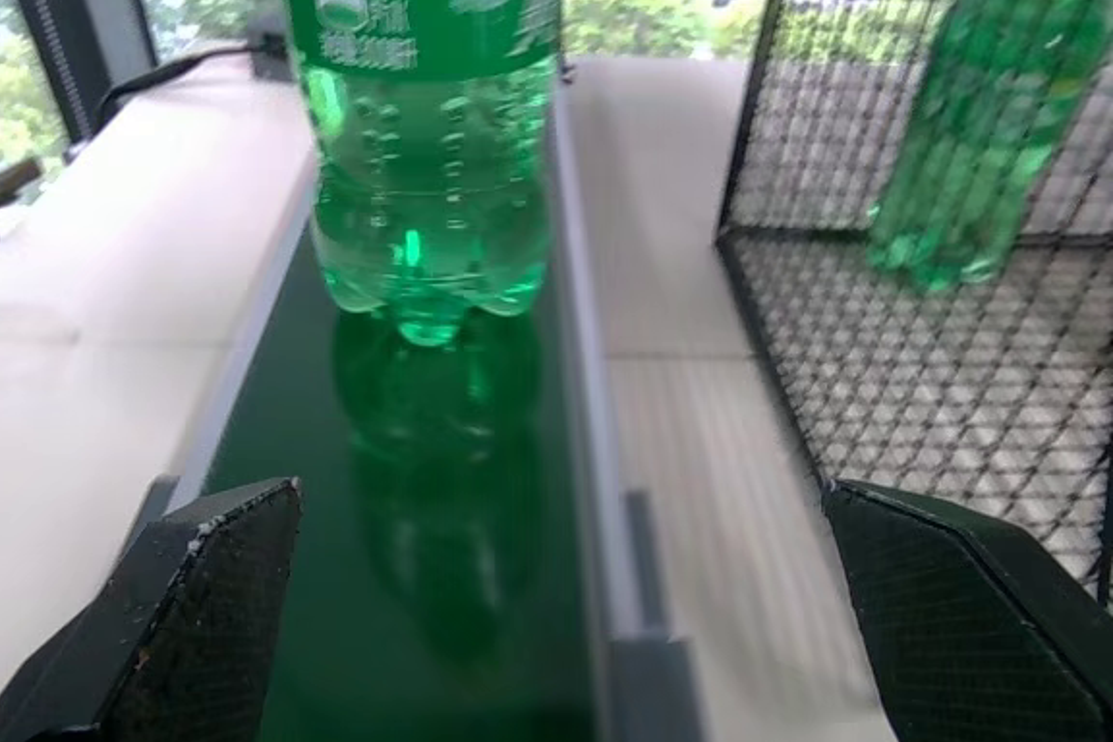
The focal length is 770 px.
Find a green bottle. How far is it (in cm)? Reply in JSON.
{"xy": [947, 201], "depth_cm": 31.5}
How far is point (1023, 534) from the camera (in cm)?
7.3
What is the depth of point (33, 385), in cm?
30.1
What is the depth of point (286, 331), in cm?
21.5
